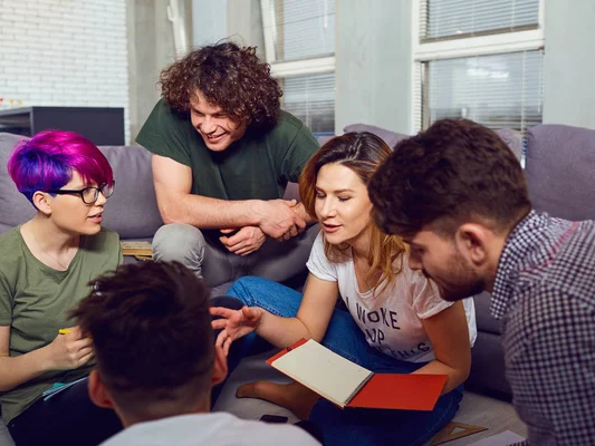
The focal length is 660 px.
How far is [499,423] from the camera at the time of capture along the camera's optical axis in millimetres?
2082

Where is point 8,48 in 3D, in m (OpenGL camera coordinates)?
(-3.14, 1.90, -7.16)

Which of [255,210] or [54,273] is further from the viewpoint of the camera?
[255,210]

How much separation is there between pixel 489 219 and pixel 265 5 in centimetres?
502

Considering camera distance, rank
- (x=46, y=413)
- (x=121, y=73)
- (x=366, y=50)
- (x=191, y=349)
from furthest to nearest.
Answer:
(x=121, y=73)
(x=366, y=50)
(x=46, y=413)
(x=191, y=349)

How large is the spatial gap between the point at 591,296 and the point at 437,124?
15.1 inches

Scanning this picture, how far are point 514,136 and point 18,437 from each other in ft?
6.67

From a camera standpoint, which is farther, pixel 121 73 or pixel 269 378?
pixel 121 73

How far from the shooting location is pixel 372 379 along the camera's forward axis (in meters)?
1.57

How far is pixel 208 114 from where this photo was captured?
2294 mm

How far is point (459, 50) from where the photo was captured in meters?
4.06

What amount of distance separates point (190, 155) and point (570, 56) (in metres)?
1.97

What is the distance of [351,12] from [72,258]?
3.09 metres

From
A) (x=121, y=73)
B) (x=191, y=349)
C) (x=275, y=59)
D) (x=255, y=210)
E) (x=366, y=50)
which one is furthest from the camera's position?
(x=121, y=73)

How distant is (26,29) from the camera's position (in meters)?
7.27

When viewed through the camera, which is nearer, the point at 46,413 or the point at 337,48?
the point at 46,413

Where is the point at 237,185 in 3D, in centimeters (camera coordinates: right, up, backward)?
(-23, 14, -250)

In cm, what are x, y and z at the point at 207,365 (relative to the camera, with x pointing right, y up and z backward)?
(-14, -22, -102)

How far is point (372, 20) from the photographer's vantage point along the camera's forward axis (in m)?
4.21

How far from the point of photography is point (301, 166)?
246cm

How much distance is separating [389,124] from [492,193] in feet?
10.9

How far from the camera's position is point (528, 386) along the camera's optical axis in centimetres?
98

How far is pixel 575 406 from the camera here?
3.10 ft
